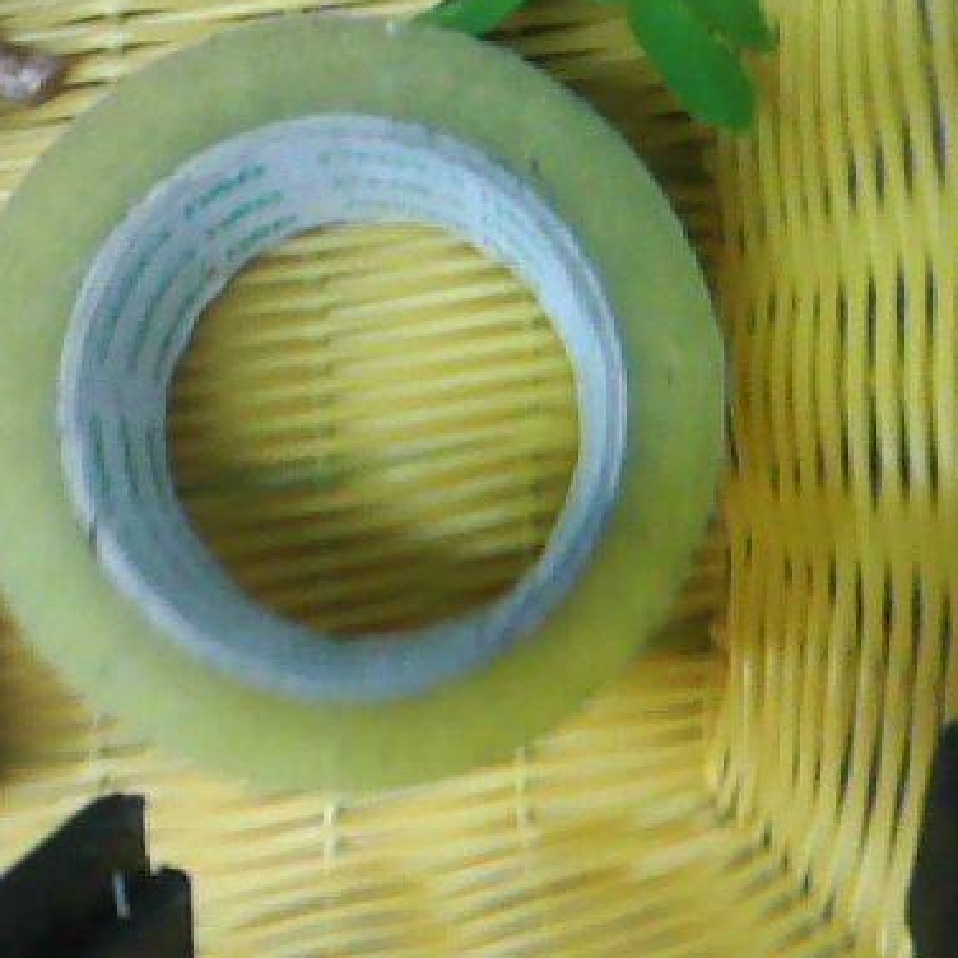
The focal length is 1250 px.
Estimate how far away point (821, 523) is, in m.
0.210
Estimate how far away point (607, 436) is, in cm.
18.7
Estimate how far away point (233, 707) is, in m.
0.183
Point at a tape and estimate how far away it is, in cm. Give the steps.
Location: (273, 131)
Edges: (340, 19), (340, 788)
Size in pixels = 788 − 19 = 769 px
Real size ≈ 11.2 cm
Distance = focal length × real size / size in pixels = 1250 × 11.2 / 769 = 18.2 cm
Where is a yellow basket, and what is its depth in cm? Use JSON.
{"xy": [630, 933], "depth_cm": 21.2}
